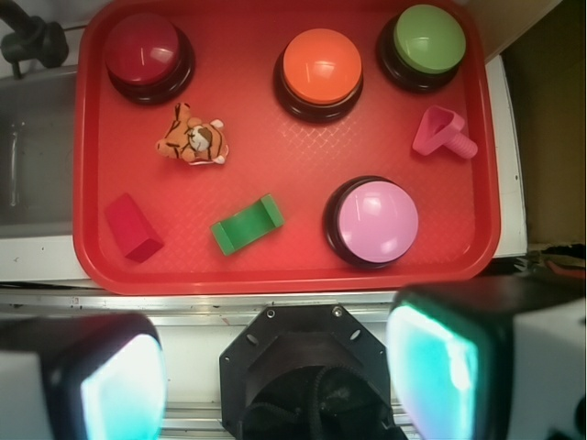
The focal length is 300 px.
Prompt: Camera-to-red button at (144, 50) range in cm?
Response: 26.0 cm

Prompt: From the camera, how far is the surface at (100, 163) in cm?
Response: 29.1 cm

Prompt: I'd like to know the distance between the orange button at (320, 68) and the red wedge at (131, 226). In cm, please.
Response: 22.3 cm

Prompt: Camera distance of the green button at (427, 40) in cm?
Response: 27.7 cm

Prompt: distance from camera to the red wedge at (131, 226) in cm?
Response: 27.4 cm

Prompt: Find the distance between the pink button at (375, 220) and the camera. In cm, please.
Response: 26.6 cm

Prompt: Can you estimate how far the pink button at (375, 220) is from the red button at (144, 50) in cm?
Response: 25.5 cm

